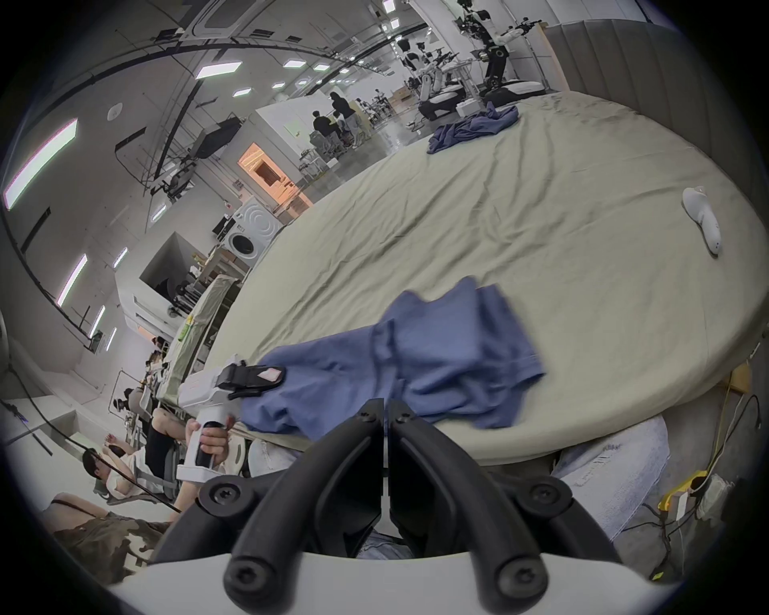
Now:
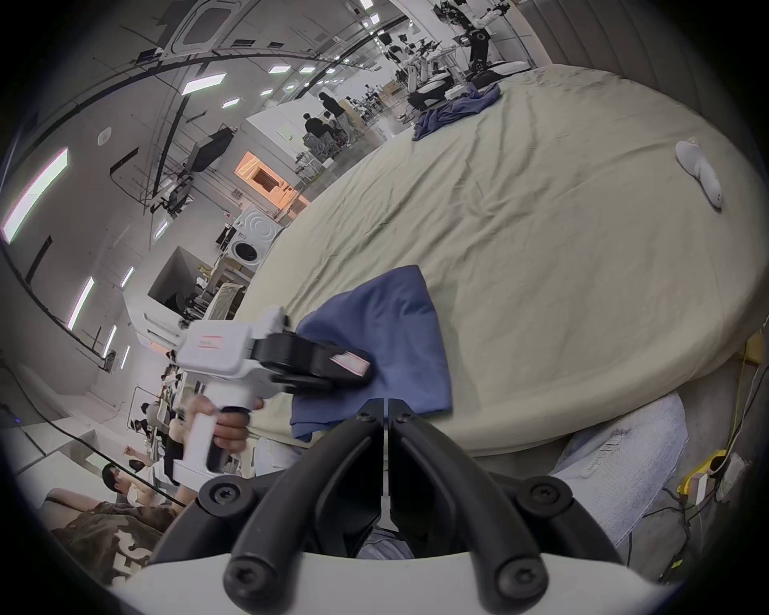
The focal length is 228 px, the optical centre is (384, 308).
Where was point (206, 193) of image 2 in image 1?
[207, 181]
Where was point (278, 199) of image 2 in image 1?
[278, 194]
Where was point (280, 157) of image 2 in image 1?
[284, 152]
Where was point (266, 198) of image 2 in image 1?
[266, 192]
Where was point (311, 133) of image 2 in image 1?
[318, 131]
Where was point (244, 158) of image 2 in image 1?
[249, 149]
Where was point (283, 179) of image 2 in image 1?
[285, 174]
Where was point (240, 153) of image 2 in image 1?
[246, 144]
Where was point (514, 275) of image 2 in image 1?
[528, 304]
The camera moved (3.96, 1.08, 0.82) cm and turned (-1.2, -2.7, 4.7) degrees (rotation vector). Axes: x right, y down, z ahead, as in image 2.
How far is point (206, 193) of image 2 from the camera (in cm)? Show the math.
Match in image 1: (207, 181)
Lens distortion: too large to triangulate
Depth ≈ 548.8 cm
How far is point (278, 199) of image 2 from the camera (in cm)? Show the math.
Match in image 1: (278, 194)
Lens distortion: too large to triangulate
Depth ≈ 647.8 cm
